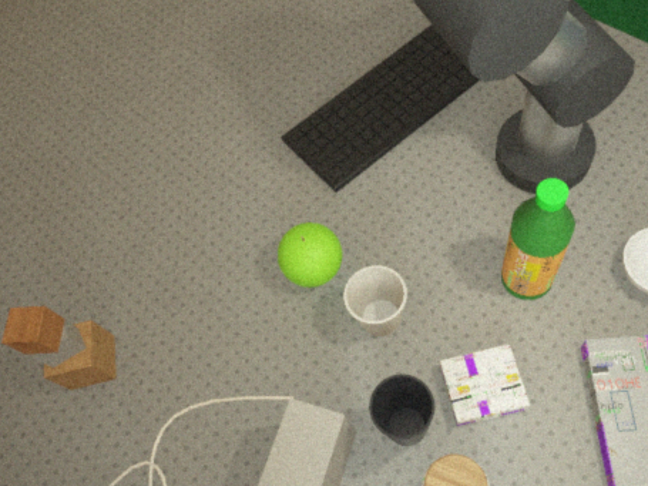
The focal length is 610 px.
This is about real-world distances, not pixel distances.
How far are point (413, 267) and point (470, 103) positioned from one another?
0.923 feet

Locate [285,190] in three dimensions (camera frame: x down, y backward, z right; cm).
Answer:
(-7.6, -89.1, -5.5)

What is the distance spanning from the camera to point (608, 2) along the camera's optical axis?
217.2 centimetres

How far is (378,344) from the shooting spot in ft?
2.482

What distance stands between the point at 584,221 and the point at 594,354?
0.193m

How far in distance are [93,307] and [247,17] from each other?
55.3cm

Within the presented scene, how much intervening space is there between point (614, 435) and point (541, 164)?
35.4cm

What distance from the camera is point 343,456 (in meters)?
0.669

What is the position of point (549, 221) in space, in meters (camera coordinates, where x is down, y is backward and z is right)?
(-0.022, -0.608, 0.229)

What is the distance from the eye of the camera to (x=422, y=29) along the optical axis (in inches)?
39.08

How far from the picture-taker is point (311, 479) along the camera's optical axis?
59.9 centimetres

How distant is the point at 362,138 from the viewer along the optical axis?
889 mm

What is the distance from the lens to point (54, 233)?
92.7 centimetres

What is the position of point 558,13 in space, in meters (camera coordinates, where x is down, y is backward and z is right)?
(-0.199, -0.530, 0.204)

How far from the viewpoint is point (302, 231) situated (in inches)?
30.08

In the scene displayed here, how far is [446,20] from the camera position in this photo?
539 mm

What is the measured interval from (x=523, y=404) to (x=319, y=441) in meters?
0.236
